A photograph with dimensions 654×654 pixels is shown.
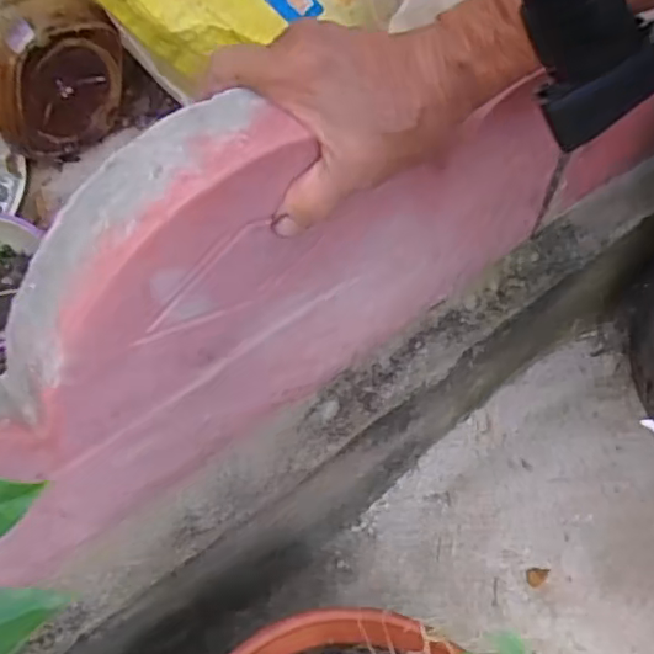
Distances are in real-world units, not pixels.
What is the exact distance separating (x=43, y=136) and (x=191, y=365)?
1.623 feet

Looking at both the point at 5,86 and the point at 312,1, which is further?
the point at 312,1

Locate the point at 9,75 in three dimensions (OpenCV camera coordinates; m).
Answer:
(-0.298, -0.235, 0.715)

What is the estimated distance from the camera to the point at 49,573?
43.9 cm

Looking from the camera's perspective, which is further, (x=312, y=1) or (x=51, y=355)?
(x=312, y=1)

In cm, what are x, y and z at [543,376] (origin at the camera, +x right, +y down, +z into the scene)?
(20.5, 4.7, 70.8)

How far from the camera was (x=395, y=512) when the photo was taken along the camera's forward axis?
25.01 inches

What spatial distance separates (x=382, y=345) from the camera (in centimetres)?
53.3

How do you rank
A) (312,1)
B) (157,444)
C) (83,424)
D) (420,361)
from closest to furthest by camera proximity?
(83,424) → (157,444) → (420,361) → (312,1)

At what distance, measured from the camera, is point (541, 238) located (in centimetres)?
59.4

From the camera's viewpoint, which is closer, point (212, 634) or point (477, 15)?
point (477, 15)

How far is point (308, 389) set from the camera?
0.51m

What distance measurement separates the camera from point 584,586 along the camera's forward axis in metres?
0.62

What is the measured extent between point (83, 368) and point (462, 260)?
11.70 inches

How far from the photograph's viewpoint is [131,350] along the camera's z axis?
0.35 meters

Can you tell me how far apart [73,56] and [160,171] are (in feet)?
1.68

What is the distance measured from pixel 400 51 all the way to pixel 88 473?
0.26 metres

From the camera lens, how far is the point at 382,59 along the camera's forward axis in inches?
12.83

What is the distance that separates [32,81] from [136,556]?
497 millimetres

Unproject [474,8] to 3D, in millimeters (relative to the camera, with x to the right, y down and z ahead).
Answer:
(61, -132, 317)

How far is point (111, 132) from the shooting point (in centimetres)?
86.0

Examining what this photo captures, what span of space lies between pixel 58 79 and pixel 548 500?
621 mm

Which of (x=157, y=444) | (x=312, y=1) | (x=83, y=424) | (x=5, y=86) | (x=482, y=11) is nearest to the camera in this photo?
(x=482, y=11)
